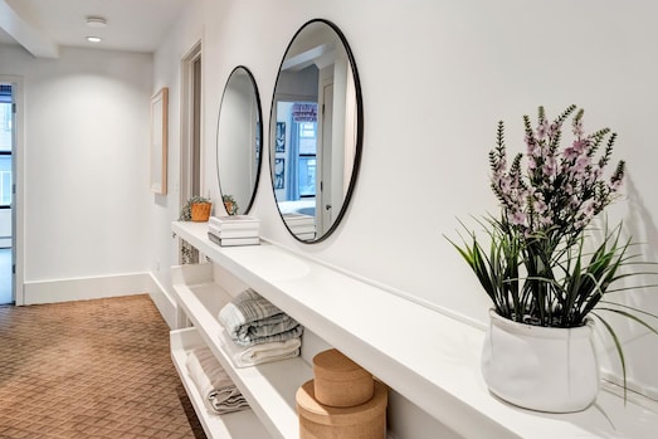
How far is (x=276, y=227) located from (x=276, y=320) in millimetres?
394

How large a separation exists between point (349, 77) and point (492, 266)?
0.84m

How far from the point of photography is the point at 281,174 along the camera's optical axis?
75.3 inches

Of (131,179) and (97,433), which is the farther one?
(131,179)

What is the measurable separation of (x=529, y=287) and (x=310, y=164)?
42.5 inches

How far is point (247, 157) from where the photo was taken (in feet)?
7.58

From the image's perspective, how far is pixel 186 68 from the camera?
381 centimetres

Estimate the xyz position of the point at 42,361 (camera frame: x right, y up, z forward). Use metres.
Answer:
(-2.02, -1.00, 3.48)

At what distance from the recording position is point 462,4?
3.32 feet

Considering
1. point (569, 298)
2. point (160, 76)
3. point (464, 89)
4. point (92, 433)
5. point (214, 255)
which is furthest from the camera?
point (160, 76)

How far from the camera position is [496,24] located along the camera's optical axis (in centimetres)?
93

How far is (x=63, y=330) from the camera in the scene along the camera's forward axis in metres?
4.17

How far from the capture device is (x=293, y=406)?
1449 mm

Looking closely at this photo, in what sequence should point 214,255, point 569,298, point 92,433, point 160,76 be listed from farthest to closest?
point 160,76
point 92,433
point 214,255
point 569,298

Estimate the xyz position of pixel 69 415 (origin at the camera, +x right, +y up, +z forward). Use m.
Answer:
(-1.42, -1.08, 2.72)

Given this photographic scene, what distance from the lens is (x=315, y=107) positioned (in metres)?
1.62

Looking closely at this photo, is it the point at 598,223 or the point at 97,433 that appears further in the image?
the point at 97,433

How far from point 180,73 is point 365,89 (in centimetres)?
292

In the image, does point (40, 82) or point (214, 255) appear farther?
point (40, 82)

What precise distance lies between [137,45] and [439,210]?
4710 mm

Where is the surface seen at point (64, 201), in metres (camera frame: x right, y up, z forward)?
(-2.72, 0.18, 5.07)

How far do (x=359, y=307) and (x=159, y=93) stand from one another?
4.20m

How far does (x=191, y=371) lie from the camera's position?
7.57 feet
